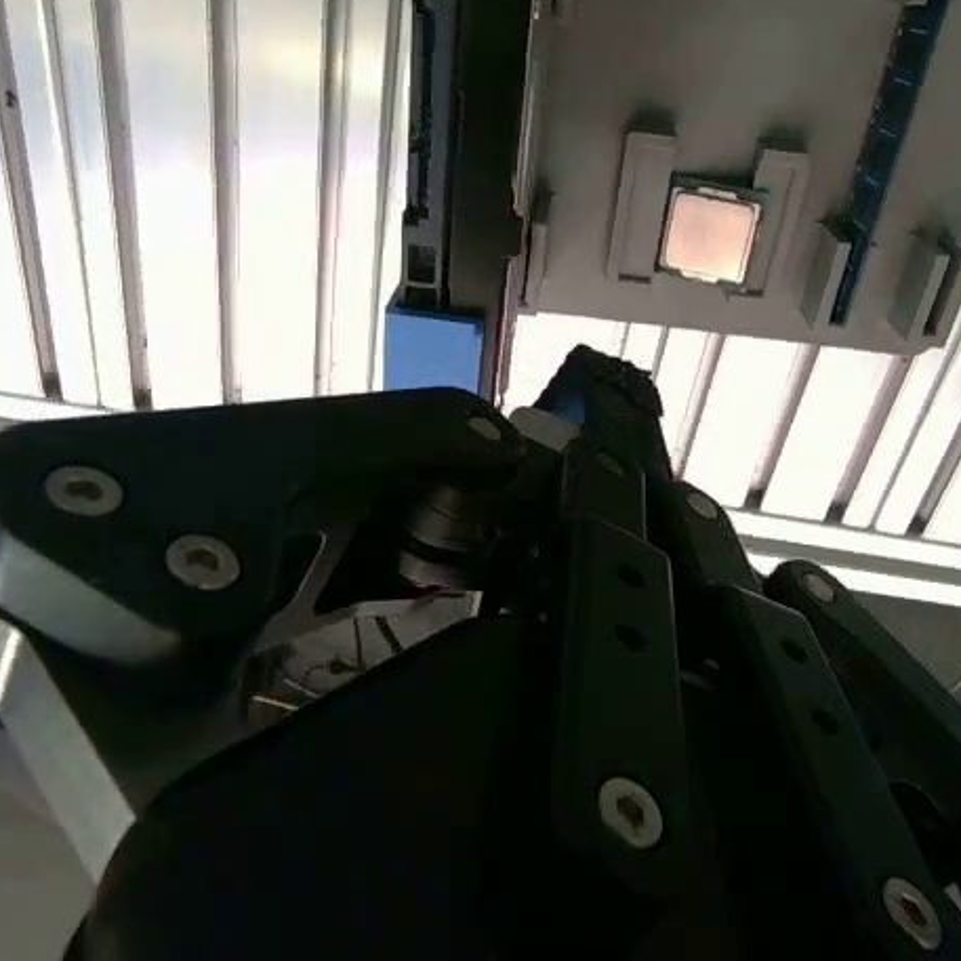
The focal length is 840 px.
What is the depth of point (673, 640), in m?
0.087
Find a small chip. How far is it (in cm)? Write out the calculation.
Position in the image: (711, 223)
Edges: (700, 280), (718, 189)
Size in the image = √((718 - 700)² + (280 - 189)²) = 93 px
Physical size ≈ 3.3 cm
Distance from the camera = focal length · physical size / size in the image = 840 · 3.3 / 93 = 29.8 cm
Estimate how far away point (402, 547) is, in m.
0.107
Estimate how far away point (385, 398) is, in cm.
10.8
